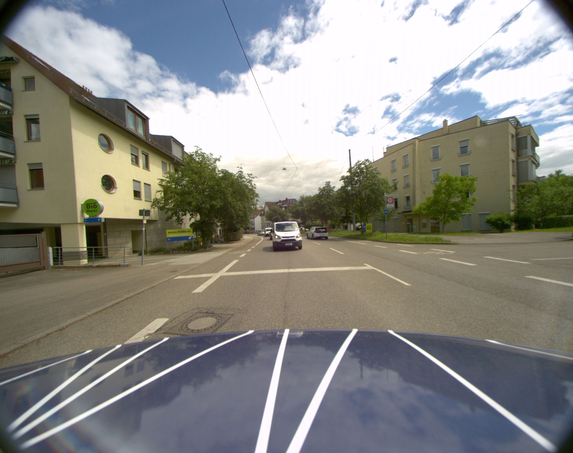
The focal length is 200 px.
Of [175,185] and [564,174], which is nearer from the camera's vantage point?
[175,185]

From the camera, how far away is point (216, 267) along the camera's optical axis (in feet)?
30.6

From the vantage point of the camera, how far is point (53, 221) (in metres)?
11.5

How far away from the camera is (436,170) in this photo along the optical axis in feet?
84.0

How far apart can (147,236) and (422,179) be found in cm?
3202

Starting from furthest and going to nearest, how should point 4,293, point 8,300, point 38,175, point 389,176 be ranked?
point 389,176 → point 38,175 → point 4,293 → point 8,300

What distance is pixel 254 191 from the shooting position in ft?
66.1

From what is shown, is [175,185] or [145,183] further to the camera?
[175,185]

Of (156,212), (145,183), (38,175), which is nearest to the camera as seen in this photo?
(38,175)

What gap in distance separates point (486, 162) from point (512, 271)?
2421 cm

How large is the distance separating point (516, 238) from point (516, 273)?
10.8 metres

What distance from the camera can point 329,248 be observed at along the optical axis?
49.2 ft

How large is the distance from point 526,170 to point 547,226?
1081 cm

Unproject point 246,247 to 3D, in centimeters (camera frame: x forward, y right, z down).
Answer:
(2048, -422, 188)

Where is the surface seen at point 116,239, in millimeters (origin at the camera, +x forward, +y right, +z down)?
(15706, -13335, 870)

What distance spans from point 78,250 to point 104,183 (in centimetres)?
617

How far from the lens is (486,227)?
23212 millimetres

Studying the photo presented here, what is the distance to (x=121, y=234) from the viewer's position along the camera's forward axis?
15950 mm

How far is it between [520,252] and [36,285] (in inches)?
790

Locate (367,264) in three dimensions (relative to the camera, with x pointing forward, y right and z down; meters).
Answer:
(8.52, 3.38, 1.50)

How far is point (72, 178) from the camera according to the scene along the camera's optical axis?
1151 cm

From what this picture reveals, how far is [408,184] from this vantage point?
93.2 ft

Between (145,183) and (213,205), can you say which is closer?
(213,205)
